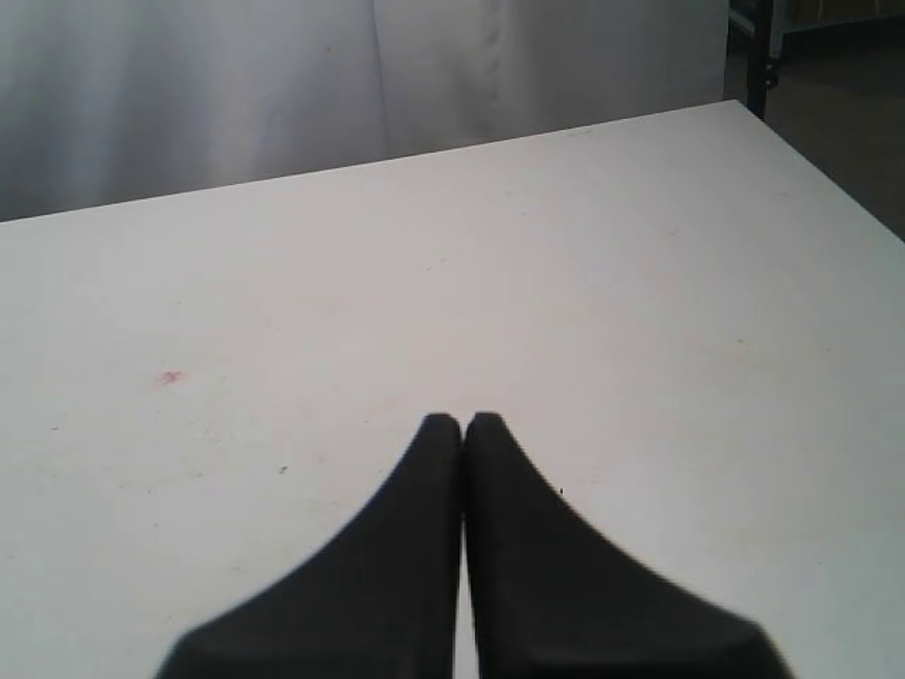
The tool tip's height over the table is 172 millimetres.
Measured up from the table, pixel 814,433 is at 0 millimetres.
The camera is 269 millimetres above the table.
